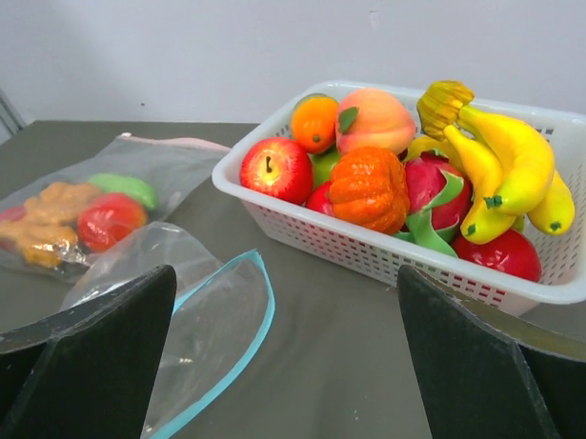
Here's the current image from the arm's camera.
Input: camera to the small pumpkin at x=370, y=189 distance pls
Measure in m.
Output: 0.300
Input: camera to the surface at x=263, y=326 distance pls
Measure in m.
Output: 0.370
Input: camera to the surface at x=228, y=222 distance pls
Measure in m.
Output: 0.492
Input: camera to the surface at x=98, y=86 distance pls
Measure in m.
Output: 0.716
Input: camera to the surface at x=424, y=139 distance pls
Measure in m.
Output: 0.425
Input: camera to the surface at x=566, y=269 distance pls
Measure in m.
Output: 0.276
